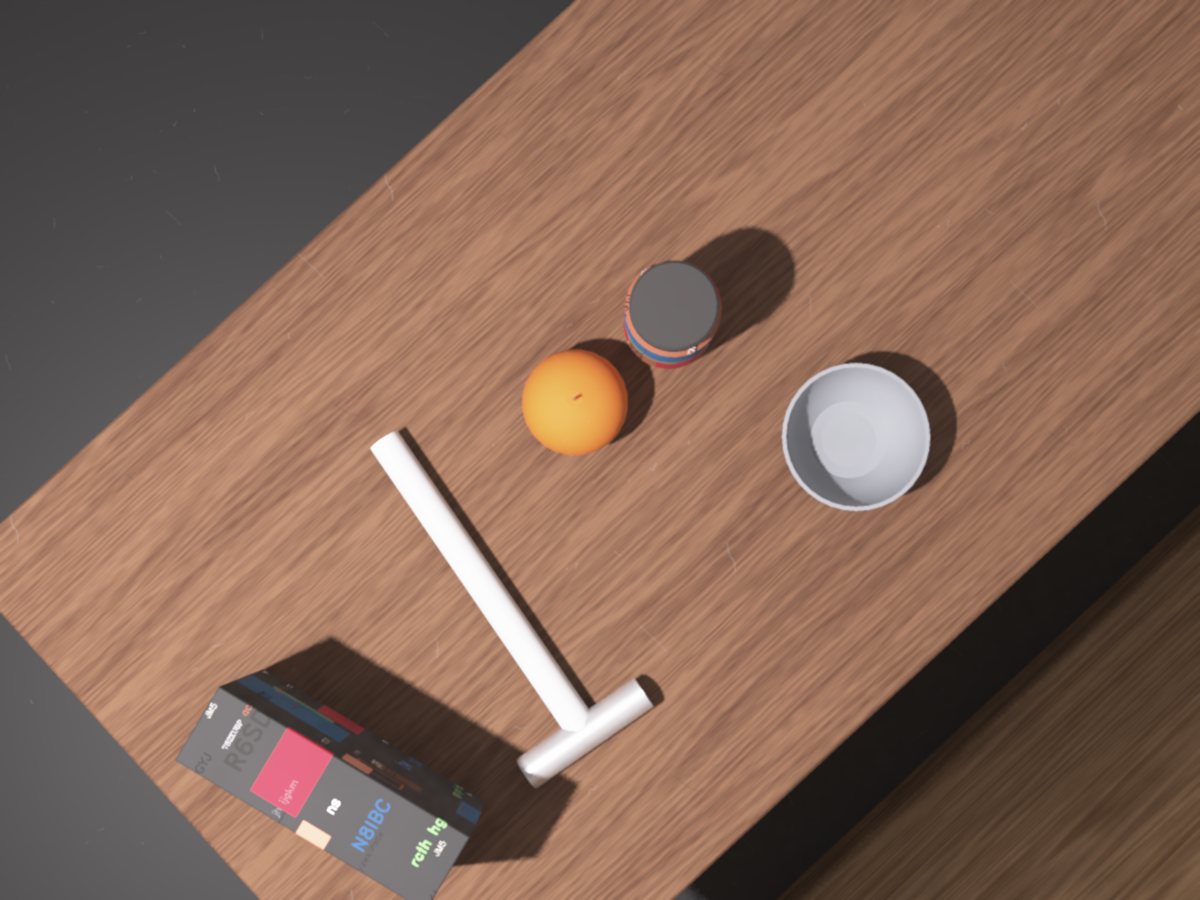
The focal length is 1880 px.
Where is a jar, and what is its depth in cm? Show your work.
Pixel: (671, 314)
Opposite edges: (624, 314), (721, 314)
Size in pixels = 721 - 624 = 97 px
Physical size ≈ 6.9 cm
Distance = focal length · physical size / size in pixels = 1880 · 6.9 / 97 = 133.7 cm
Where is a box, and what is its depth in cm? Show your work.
Pixel: (333, 783)
Opposite edges: (206, 707), (457, 857)
Size in pixels = √((457 - 206)² + (857 - 707)²) = 292 px
Physical size ≈ 20.1 cm
Distance = focal length · physical size / size in pixels = 1880 · 20.1 / 292 = 129.4 cm
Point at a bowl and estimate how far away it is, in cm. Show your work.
Pixel: (856, 437)
Opposite edges: (804, 385), (907, 488)
Size in pixels = √((907 - 804)² + (488 - 385)²) = 146 px
Physical size ≈ 11.2 cm
Distance = focal length · physical size / size in pixels = 1880 · 11.2 / 146 = 144.2 cm
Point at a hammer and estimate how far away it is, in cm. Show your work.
Pixel: (512, 627)
Opposite edges: (381, 439), (594, 747)
Size in pixels = √((594 - 381)² + (747 - 439)²) = 374 px
Physical size ≈ 28.7 cm
Distance = focal length · physical size / size in pixels = 1880 · 28.7 / 374 = 144.3 cm
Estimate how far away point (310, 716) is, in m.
1.38
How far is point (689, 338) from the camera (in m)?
1.34
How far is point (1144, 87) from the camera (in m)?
1.48
